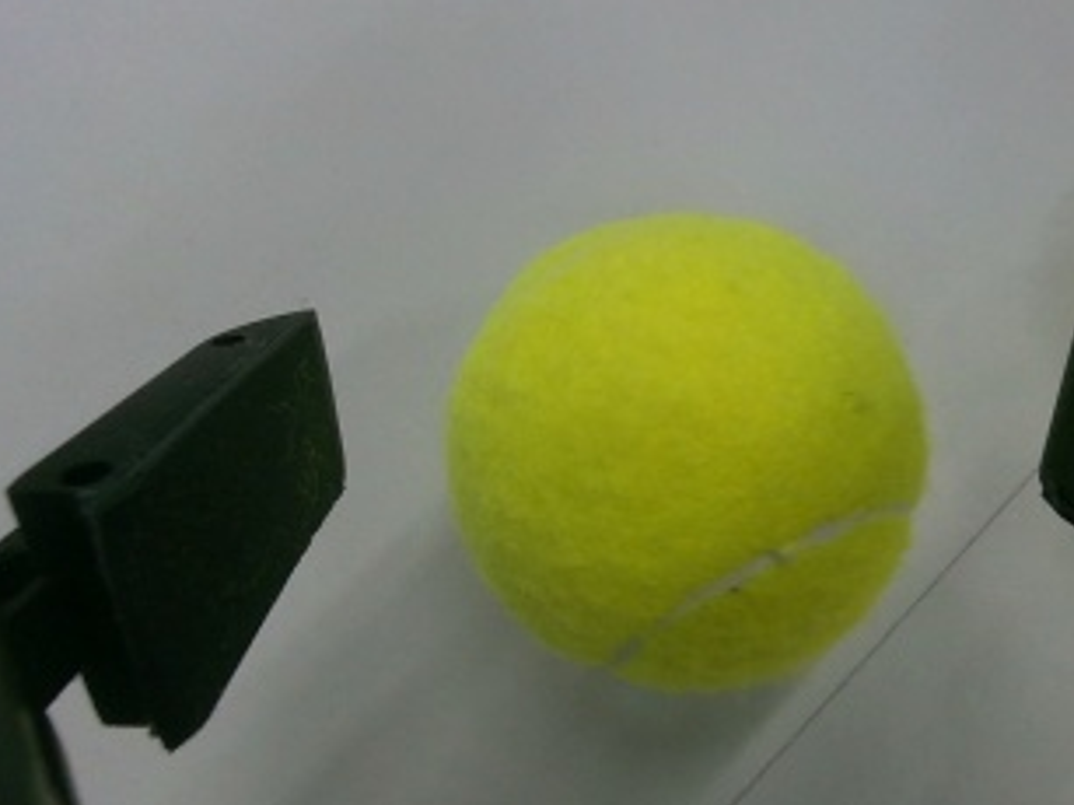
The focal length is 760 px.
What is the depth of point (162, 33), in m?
0.16
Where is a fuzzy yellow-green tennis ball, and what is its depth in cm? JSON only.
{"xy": [690, 449], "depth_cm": 7.9}
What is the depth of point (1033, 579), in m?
0.14
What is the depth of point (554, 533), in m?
0.08
